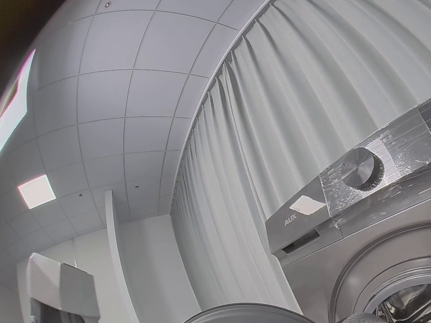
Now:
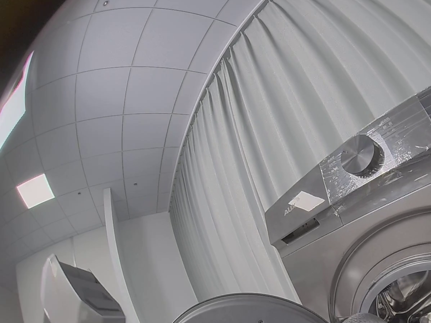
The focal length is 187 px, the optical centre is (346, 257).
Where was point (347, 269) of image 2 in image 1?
[347, 280]
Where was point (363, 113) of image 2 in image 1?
[364, 120]
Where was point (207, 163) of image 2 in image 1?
[209, 168]
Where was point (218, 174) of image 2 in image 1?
[219, 179]
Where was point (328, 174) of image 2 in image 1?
[328, 186]
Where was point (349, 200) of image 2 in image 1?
[349, 212]
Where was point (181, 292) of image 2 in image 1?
[183, 299]
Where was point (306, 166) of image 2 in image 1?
[308, 172]
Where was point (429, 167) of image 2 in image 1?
[429, 182]
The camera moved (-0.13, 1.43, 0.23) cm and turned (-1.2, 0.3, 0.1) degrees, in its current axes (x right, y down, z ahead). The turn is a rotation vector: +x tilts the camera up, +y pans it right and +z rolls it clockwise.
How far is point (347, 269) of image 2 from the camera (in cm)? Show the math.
In image 1: (347, 280)
Lens distortion: small
With the camera's turn undone = (347, 280) rotated by (1.2, -0.3, -0.1) degrees = (346, 276)
Parallax in y = 276 - 269 = 7 px, too small to triangulate
Estimated depth: about 35.6 cm
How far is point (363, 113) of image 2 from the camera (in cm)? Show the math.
In image 1: (364, 120)
Lens distortion: too large to triangulate
Estimated depth: about 75.4 cm
